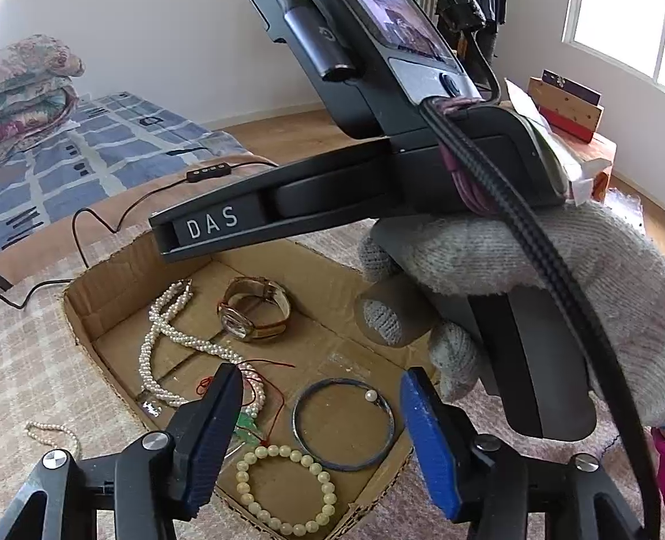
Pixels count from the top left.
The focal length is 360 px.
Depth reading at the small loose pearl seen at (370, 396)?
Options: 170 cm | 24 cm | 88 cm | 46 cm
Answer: 24 cm
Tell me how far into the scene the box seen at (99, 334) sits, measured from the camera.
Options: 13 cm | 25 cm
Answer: 25 cm
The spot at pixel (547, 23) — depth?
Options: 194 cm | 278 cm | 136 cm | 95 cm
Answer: 194 cm
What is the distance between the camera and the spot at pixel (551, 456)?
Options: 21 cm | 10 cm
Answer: 21 cm
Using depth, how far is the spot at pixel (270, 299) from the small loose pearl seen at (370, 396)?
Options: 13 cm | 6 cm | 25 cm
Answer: 13 cm
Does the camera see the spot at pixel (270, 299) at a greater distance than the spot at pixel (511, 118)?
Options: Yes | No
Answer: Yes
